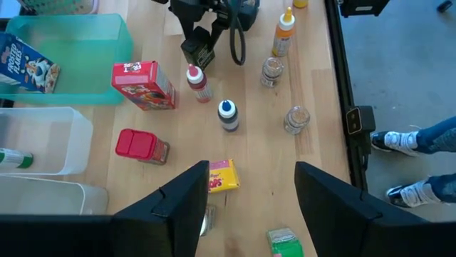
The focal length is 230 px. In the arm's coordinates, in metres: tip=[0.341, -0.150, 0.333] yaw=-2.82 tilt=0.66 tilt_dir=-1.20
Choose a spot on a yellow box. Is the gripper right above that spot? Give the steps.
Yellow box: pixel (224, 178)
Going straight down, the gripper lands at: (243, 197)
Error right in the picture ≈ -0.028 m
Error up in the picture ≈ 0.020 m
Picture right, in the arm's axes = (cos(yaw), sin(yaw)) = (cos(-2.82), sin(-2.82)) = (-0.949, -0.316)
Picture up, in the arm's axes = (-sin(yaw), cos(yaw)) = (0.316, -0.949)
Move = error right × picture right + error up × picture up = -0.028 × (-0.949, -0.316) + 0.020 × (0.316, -0.949) = (0.033, -0.010) m
Target = tip + move = (0.341, -0.150) + (0.033, -0.010) = (0.374, -0.160) m
Distance to move = √(0.033² + (-0.010)²) = 0.034 m
Lined up (within 0.02 m)? 0.034 ≥ 0.02, so no
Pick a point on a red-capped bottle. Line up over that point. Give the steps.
Red-capped bottle: pixel (197, 78)
Going straight down, the gripper lands at: (243, 197)
Error right in the picture ≈ -0.077 m
Error up in the picture ≈ 0.192 m
Picture right, in the arm's axes = (cos(yaw), sin(yaw)) = (cos(-2.82), sin(-2.82)) = (-0.949, -0.316)
Picture up, in the arm's axes = (-sin(yaw), cos(yaw)) = (0.316, -0.949)
Move = error right × picture right + error up × picture up = -0.077 × (-0.949, -0.316) + 0.192 × (0.316, -0.949) = (0.134, -0.158) m
Target = tip + move = (0.341, -0.150) + (0.134, -0.158) = (0.475, -0.308) m
Distance to move = √(0.134² + (-0.158)²) = 0.207 m
Already lined up (within 0.02 m)? 0.207 ≥ 0.02, so no
